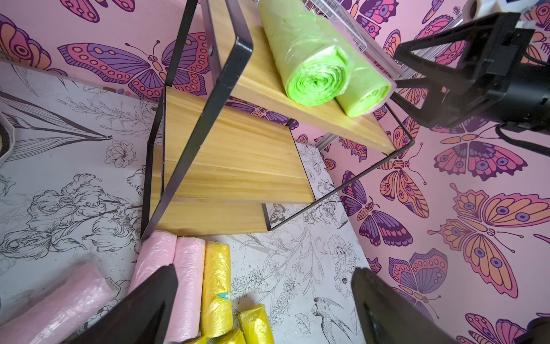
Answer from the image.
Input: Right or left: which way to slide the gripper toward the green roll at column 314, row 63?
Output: right
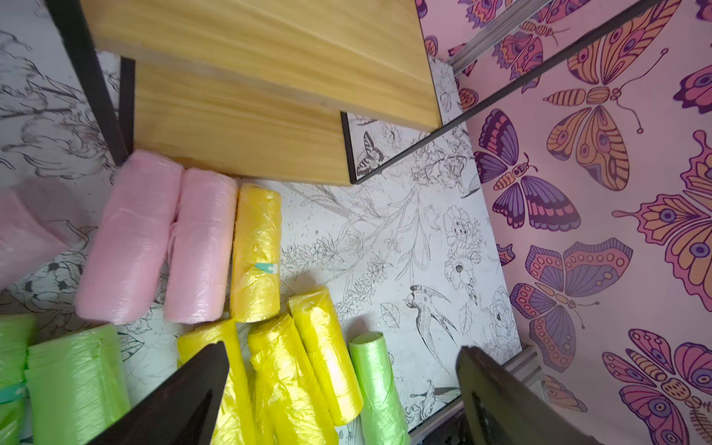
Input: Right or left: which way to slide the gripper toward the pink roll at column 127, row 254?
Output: left
